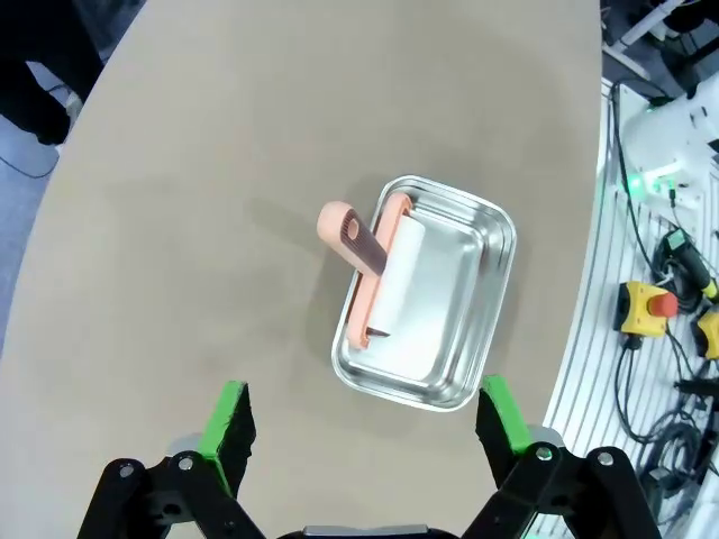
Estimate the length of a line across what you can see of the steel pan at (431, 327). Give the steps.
True size: about 12.9 cm
Edge pixels: (353, 273), (499, 316)
Size in pixels = sqrt((499 - 353)^2 + (316 - 273)^2) = 152 px
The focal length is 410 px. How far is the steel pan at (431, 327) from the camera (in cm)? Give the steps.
Distance from the camera = focal length * true size / size in pixels = 410 * 12.9 / 152 = 34.8 cm
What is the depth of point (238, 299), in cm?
36.5
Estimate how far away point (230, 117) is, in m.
0.38
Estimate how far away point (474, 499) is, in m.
0.37
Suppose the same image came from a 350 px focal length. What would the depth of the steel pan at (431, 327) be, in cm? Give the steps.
Distance from the camera = focal length * true size / size in pixels = 350 * 12.9 / 152 = 29.7 cm
